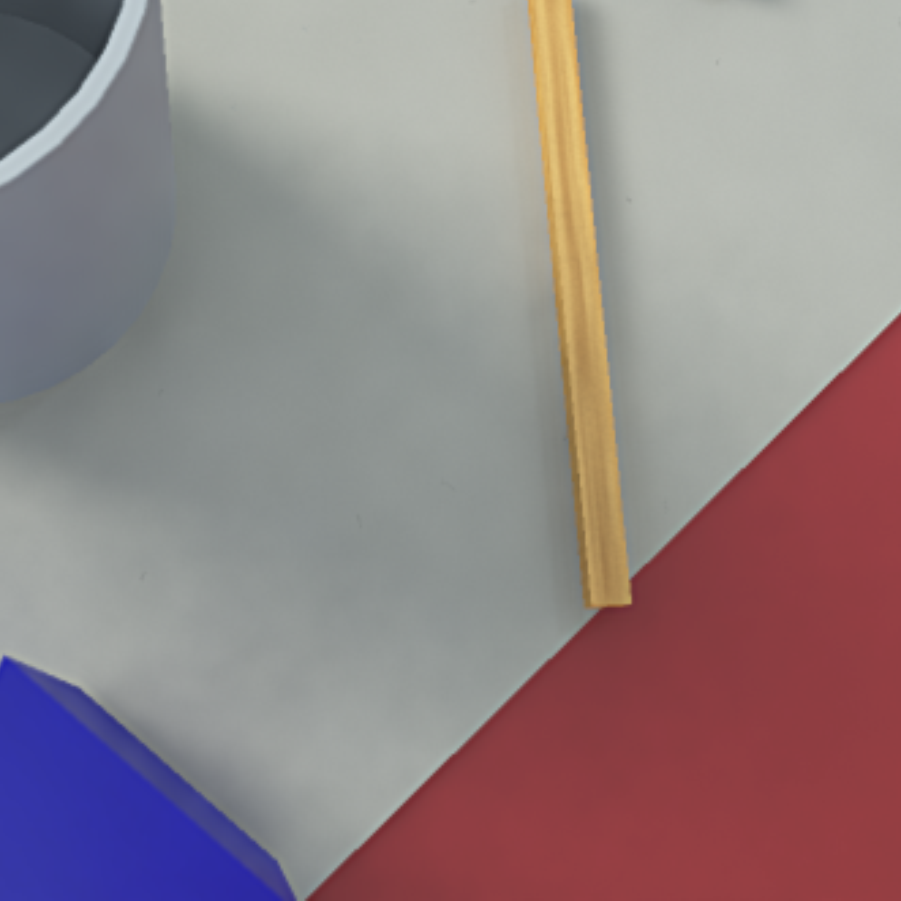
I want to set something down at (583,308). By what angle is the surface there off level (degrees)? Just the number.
0
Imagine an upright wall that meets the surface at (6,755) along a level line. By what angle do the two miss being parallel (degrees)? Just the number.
29
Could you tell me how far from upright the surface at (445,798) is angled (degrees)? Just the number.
90
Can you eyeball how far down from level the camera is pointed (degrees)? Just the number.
76
